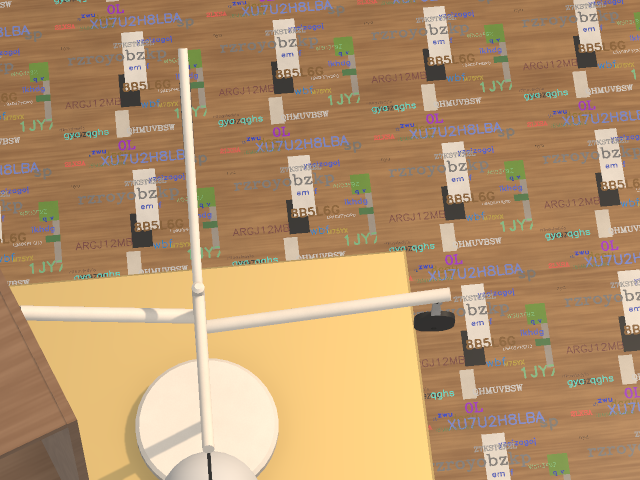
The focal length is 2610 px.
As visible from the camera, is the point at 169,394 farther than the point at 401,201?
No

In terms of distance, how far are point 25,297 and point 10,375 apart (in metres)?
0.510

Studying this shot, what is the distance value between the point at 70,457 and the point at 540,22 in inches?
62.93

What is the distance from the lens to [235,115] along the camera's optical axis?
2.980m

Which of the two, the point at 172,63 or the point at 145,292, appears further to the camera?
the point at 172,63

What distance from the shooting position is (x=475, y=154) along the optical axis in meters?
2.966

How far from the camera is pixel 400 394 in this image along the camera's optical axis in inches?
76.75

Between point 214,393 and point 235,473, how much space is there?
0.792 feet

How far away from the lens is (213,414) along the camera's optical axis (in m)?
1.926

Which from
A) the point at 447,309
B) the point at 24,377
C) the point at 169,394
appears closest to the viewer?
the point at 24,377

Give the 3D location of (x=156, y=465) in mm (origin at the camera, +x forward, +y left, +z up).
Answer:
(1909, 120, -165)

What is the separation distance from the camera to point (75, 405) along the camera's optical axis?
1.941 m

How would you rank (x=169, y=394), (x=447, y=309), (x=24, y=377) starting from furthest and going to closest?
1. (x=447, y=309)
2. (x=169, y=394)
3. (x=24, y=377)

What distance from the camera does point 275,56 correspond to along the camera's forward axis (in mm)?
3011

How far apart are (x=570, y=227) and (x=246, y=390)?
41.74 inches

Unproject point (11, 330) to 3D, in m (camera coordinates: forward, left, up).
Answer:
(1.480, 0.175, -0.051)

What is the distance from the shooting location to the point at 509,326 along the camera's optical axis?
9.456 ft

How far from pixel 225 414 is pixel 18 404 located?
47.6cm

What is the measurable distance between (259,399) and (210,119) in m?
1.080

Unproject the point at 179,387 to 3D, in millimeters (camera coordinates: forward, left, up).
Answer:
(1934, 104, -109)

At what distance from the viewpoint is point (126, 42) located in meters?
3.015

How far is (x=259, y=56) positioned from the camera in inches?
118.54
